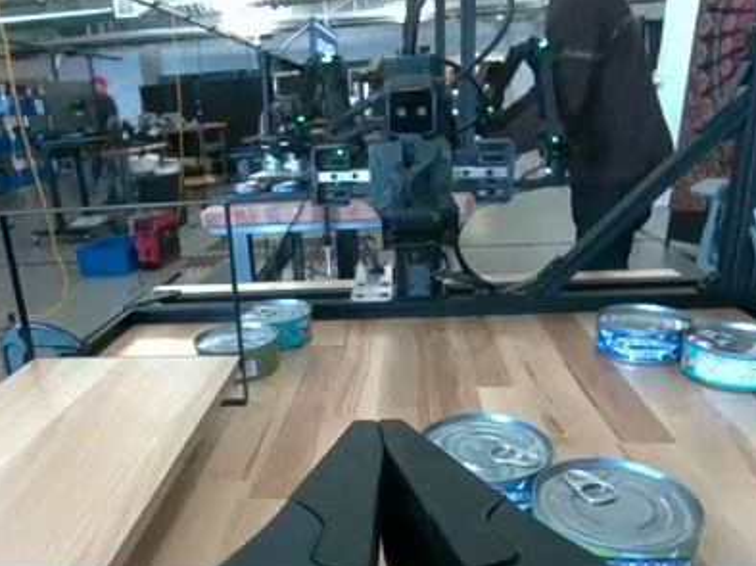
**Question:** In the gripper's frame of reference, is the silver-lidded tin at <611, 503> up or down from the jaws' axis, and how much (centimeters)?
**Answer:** Down: 14.3cm.

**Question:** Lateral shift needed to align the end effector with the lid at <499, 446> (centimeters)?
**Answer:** Right: 10.3cm.

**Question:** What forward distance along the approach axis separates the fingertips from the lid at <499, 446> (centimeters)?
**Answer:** 26.5cm.

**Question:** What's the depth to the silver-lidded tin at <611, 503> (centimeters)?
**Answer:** 33.9cm.

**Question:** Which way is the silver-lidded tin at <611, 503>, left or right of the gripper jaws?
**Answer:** Right.

